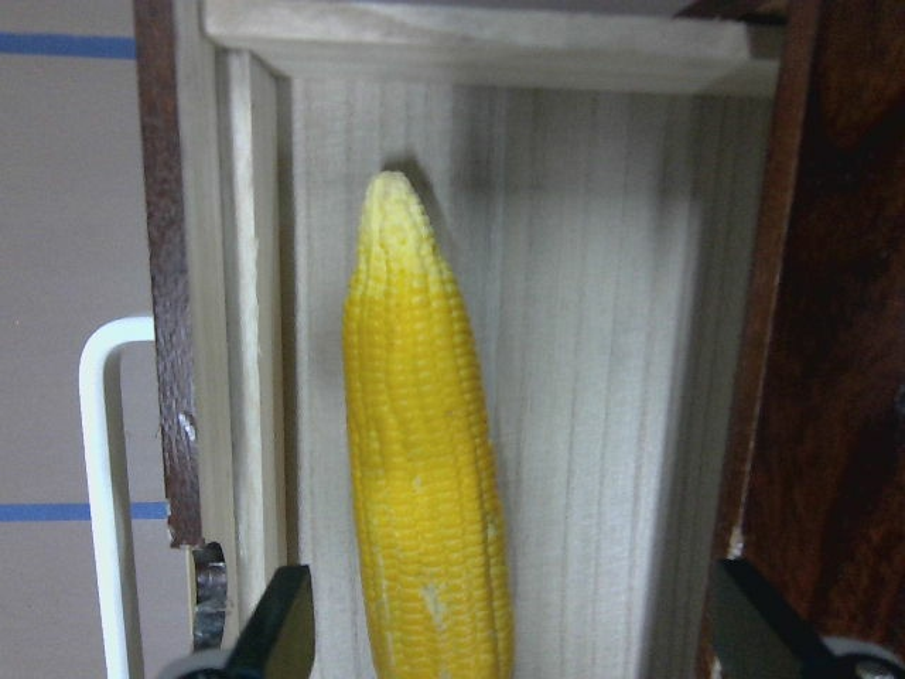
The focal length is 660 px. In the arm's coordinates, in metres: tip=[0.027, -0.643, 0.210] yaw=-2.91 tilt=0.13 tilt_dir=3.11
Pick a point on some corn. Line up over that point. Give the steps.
Corn: pixel (429, 509)
Where the gripper would land: (477, 501)
Offset right in the image ≈ -0.016 m
Offset up in the image ≈ 0.000 m
Image right, in the arm's axes = (cos(yaw), sin(yaw)) = (cos(-2.91), sin(-2.91)) = (-0.973, -0.230)
Image up, in the arm's axes = (-sin(yaw), cos(yaw)) = (0.230, -0.973)
Move = offset right × image right + offset up × image up = -0.016 × (-0.973, -0.230) + 0.000 × (0.230, -0.973) = (0.016, 0.004) m
Goal = tip + move = (0.027, -0.643) + (0.016, 0.004) = (0.043, -0.639) m
Distance to move = √(0.016² + 0.004²) = 0.016 m
Lined up already (within 0.02 m)? 0.016 < 0.02, so yes
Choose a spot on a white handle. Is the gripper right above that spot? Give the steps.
White handle: pixel (99, 367)
Where the gripper would land: (477, 501)
Offset right in the image ≈ -0.111 m
Offset up in the image ≈ 0.048 m
Image right, in the arm's axes = (cos(yaw), sin(yaw)) = (cos(-2.91), sin(-2.91)) = (-0.973, -0.230)
Image up, in the arm's axes = (-sin(yaw), cos(yaw)) = (0.230, -0.973)
Move = offset right × image right + offset up × image up = -0.111 × (-0.973, -0.230) + 0.048 × (0.230, -0.973) = (0.119, -0.021) m
Goal = tip + move = (0.027, -0.643) + (0.119, -0.021) = (0.146, -0.664) m
Distance to move = √(0.119² + (-0.021)²) = 0.121 m
Lined up (within 0.02 m)? 0.121 ≥ 0.02, so no
